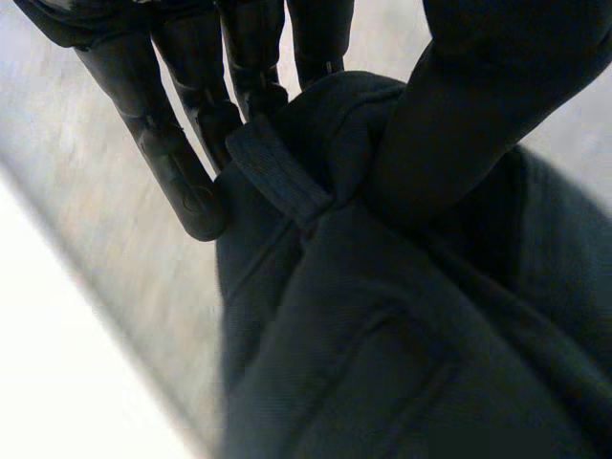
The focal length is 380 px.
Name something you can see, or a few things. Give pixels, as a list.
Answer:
- shorts [382, 335]

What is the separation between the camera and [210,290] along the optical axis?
53.7 cm

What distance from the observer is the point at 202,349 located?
0.53 meters

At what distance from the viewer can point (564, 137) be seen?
50.3 cm

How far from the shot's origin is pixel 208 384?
52.5 centimetres

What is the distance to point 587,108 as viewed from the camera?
0.50 meters

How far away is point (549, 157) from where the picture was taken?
19.84 inches
